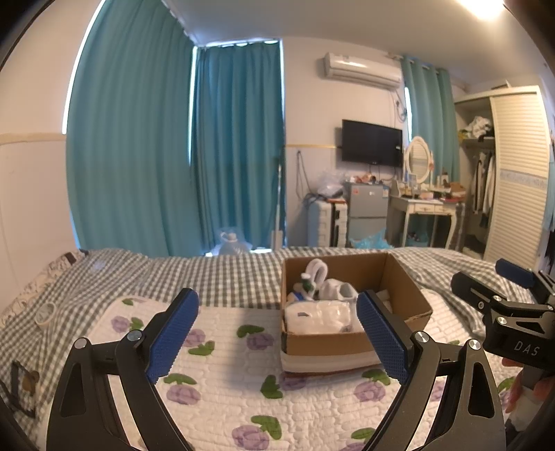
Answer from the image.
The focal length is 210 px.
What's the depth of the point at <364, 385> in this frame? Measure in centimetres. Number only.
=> 22.5
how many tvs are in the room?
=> there's one tv.
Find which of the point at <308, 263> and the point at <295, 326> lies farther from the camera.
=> point at <308, 263>
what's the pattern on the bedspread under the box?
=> purple flowers with green leaves
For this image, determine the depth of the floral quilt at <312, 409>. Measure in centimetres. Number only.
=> 20.2
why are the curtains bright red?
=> they're not red, they're teal
